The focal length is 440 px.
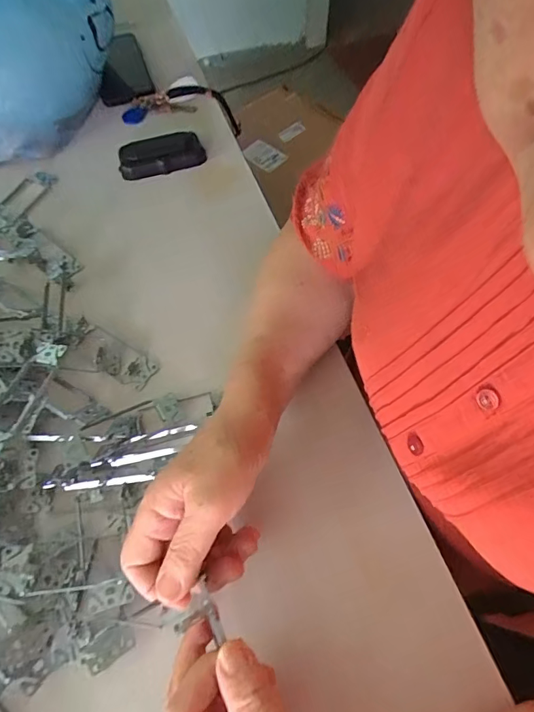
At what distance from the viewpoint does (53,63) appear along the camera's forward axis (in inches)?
22.75

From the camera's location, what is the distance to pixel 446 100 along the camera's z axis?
9.16 inches

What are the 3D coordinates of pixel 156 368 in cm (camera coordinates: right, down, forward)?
(-10.9, 1.2, 43.3)

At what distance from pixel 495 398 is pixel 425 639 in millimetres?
193

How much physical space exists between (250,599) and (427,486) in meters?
0.16

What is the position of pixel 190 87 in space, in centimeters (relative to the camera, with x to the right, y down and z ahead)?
(-11.0, -38.8, 63.3)

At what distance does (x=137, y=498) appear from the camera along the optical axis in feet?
1.22

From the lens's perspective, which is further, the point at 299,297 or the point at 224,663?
the point at 299,297

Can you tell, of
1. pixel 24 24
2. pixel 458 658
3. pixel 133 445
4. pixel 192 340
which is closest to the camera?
pixel 458 658

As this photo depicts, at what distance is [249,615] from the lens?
0.32m

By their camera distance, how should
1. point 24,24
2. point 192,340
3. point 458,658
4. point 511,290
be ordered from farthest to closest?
1. point 24,24
2. point 192,340
3. point 458,658
4. point 511,290

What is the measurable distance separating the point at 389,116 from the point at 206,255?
0.42 metres

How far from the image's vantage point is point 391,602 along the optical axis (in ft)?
1.08

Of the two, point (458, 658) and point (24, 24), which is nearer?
point (458, 658)

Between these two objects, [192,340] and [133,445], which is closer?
[133,445]

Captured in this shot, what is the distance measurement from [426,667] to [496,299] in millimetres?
260

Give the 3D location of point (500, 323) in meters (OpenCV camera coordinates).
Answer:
(0.125, -0.017, 0.235)

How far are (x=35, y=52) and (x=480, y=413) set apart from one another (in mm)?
683

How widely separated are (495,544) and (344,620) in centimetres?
13.9

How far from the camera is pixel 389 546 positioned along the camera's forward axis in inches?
13.63

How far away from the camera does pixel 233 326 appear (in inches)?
18.65

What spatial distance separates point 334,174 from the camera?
1.112ft

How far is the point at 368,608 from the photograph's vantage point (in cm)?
33.0
